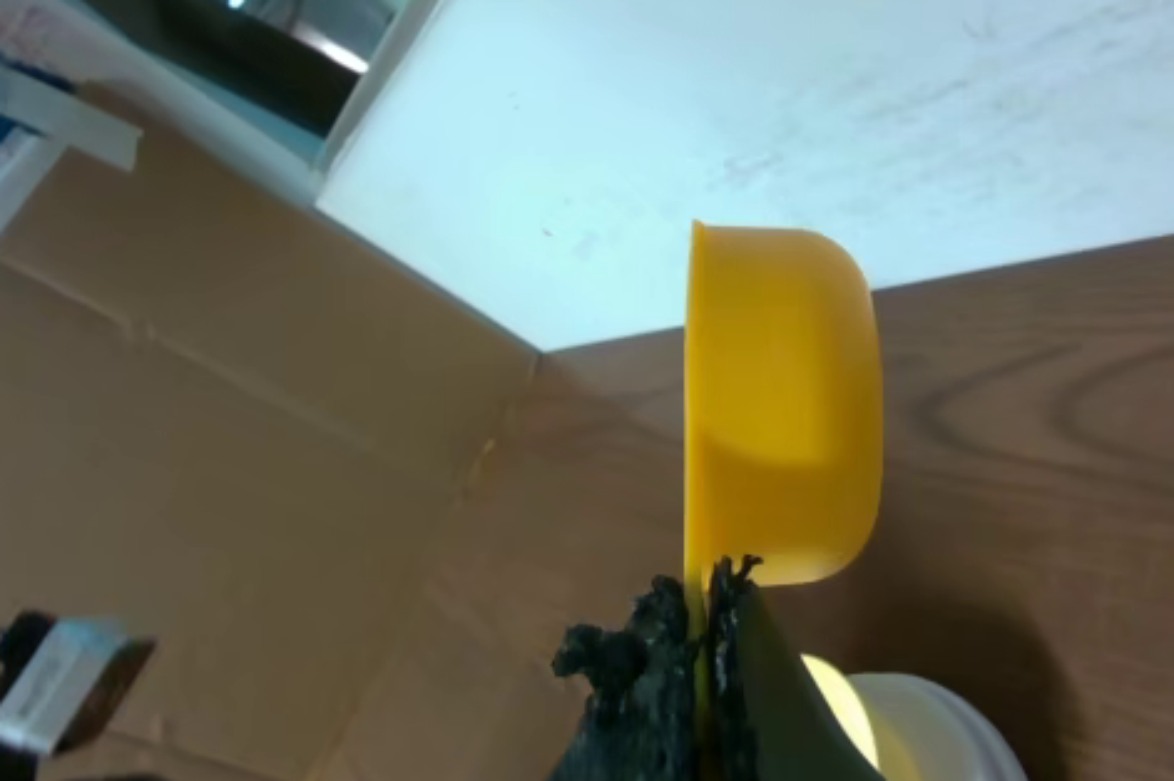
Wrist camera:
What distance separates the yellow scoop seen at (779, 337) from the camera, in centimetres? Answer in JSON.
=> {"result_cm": 11.1}
